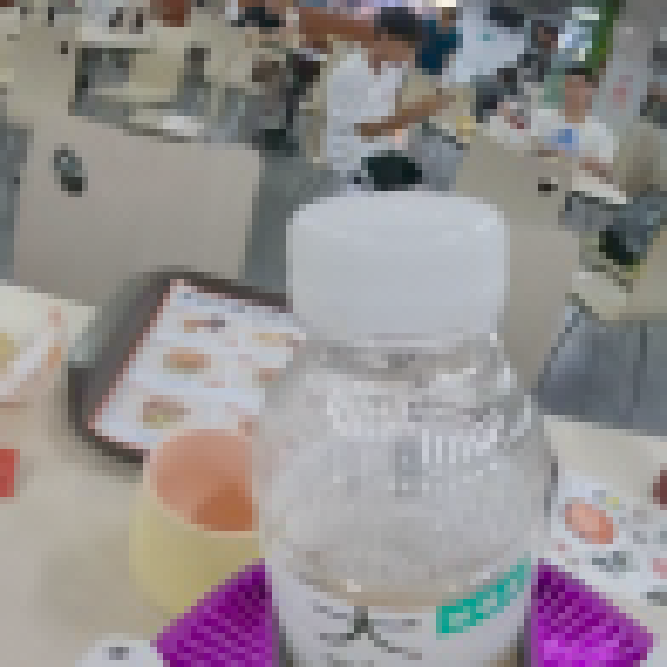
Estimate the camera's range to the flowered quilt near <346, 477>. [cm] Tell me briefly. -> This photo doesn't show any flowered quilt.
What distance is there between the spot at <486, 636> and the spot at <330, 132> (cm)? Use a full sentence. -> In the real scene, the spot at <486, 636> and the spot at <330, 132> are separated by 262.5 centimeters, point to point.
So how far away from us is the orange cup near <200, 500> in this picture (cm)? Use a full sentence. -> The orange cup near <200, 500> is at a depth of 36.2 centimeters.
